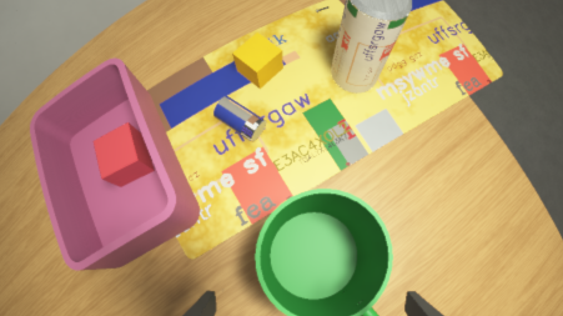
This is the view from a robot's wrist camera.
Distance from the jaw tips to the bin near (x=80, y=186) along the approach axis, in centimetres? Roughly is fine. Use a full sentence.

Projected onto the approach axis, the distance from the fingertips to the bin near (x=80, y=186) comes to 18 centimetres.

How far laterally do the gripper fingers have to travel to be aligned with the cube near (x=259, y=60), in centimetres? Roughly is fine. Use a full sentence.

Measured sideways from the fingers, the position of the cube near (x=259, y=60) is 4 centimetres to the left.

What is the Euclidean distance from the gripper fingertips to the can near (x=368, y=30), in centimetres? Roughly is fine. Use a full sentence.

Measured at the fingertips, my distance to the can near (x=368, y=30) is 21 centimetres.

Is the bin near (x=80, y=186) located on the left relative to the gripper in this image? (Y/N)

Y

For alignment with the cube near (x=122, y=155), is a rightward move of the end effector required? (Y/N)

N

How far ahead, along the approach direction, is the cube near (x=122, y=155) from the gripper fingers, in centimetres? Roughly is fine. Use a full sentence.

Counting only the direction the gripper points, the cube near (x=122, y=155) is ahead of the jaw tips by 15 centimetres.

